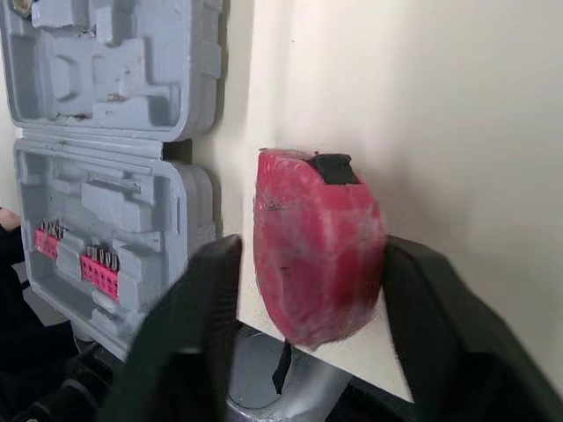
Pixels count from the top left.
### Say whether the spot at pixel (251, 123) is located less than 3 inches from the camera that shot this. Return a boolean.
false

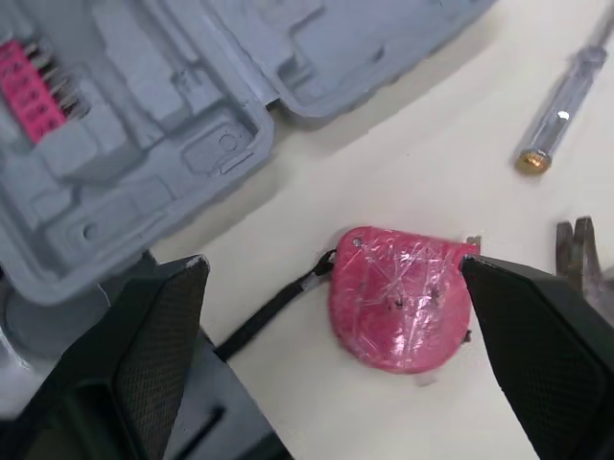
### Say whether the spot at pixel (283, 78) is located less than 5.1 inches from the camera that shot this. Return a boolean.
false

